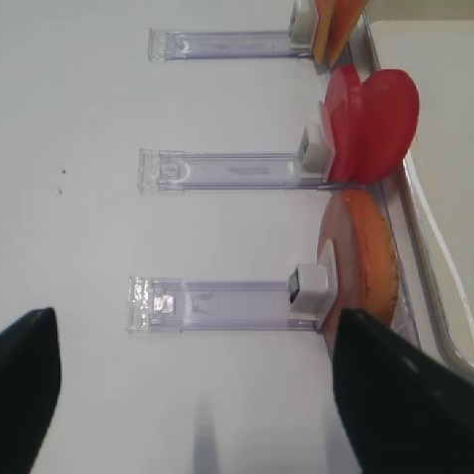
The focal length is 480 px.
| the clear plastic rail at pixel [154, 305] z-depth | 33.0 cm. |
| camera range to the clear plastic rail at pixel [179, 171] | 38.9 cm. |
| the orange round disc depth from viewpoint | 24.4 cm. |
